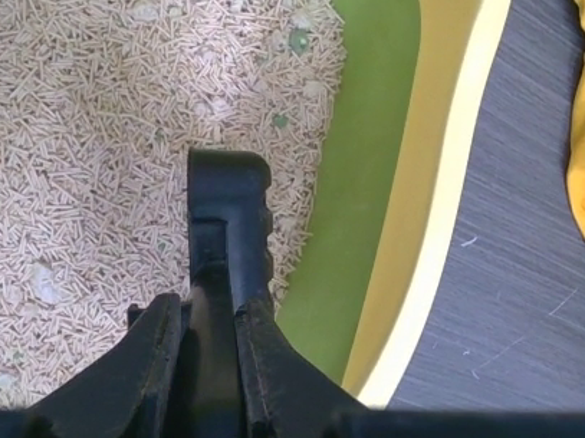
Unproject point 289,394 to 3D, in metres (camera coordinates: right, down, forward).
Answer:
(-0.001, 0.024, 0.087)

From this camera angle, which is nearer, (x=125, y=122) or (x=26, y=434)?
(x=26, y=434)

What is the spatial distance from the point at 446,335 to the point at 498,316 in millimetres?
41

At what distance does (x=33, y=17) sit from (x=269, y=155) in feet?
0.413

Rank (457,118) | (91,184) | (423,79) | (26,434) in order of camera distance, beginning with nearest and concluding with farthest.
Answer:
(26,434) → (457,118) → (423,79) → (91,184)

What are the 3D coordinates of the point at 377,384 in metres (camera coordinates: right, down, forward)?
(0.030, 0.060, 0.230)

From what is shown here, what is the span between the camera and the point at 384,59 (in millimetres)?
282

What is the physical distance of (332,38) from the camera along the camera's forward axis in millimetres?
312

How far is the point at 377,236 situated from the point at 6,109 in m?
0.170

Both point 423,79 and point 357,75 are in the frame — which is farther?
point 357,75

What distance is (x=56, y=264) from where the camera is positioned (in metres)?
0.279

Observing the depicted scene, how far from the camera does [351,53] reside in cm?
31.0

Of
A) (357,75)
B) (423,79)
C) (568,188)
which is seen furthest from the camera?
(568,188)

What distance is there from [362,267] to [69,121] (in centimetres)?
14.6

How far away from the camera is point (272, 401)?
8.3 centimetres

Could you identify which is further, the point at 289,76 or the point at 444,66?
the point at 289,76

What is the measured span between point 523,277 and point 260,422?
38.1 centimetres

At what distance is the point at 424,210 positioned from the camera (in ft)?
0.713

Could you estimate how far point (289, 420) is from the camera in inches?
2.99

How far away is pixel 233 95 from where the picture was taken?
303mm

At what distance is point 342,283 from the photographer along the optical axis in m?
0.280

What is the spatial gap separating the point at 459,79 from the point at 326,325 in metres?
0.126

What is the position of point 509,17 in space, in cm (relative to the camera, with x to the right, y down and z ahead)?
(12.8, -12.0, 39.0)
